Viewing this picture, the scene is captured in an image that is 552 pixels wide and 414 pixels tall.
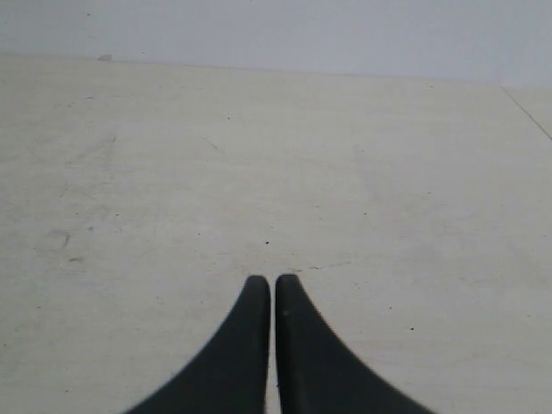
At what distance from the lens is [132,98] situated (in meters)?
0.556

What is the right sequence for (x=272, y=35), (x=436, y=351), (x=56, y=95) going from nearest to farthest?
(x=436, y=351) < (x=56, y=95) < (x=272, y=35)

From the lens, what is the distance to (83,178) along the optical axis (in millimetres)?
424

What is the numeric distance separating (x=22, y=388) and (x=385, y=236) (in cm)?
28.5

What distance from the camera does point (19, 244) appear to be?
35.3cm

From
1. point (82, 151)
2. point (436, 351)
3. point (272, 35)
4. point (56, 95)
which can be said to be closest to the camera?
point (436, 351)

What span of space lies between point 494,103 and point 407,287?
0.405m

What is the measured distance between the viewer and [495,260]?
0.374 m

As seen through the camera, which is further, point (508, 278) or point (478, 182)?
point (478, 182)

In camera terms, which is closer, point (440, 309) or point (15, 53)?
point (440, 309)

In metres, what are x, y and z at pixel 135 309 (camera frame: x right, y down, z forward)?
(-0.099, 0.071, 0.313)

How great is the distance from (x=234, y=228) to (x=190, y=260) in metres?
0.051

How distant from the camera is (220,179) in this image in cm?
43.6

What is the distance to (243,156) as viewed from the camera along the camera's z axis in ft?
1.546

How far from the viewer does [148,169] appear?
441mm

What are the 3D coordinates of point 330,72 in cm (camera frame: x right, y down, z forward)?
(8.2, -20.2, 65.4)

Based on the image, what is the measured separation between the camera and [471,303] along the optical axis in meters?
0.336

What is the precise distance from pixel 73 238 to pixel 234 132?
22.0 cm

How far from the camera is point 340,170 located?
46.3 cm

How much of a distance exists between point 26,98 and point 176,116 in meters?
0.186

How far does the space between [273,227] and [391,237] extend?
4.07 inches

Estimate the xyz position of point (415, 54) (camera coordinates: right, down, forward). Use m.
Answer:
(0.203, -0.222, 0.635)
